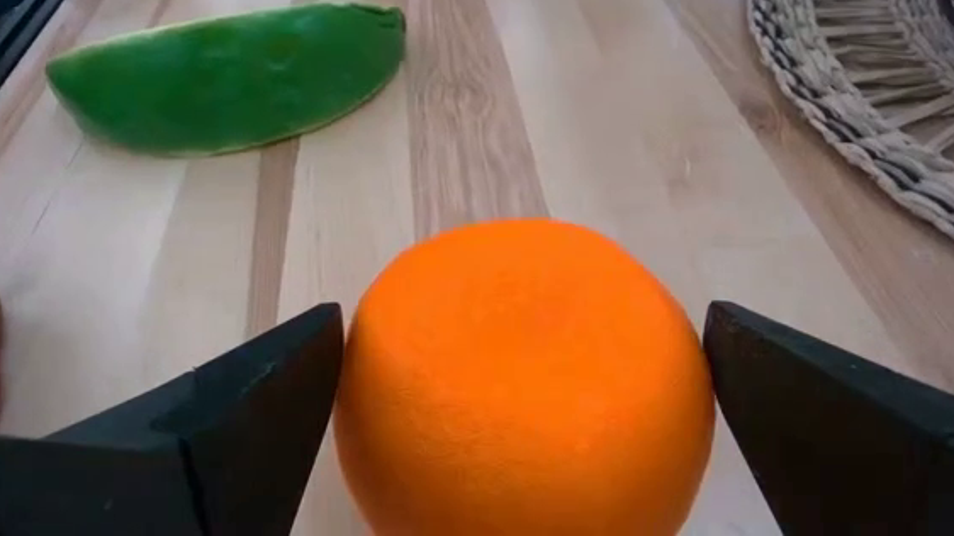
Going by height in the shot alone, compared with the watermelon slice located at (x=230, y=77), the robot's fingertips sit lower.
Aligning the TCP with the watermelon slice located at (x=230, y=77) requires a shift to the left.
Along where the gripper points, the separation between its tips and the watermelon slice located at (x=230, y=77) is 111 millimetres.
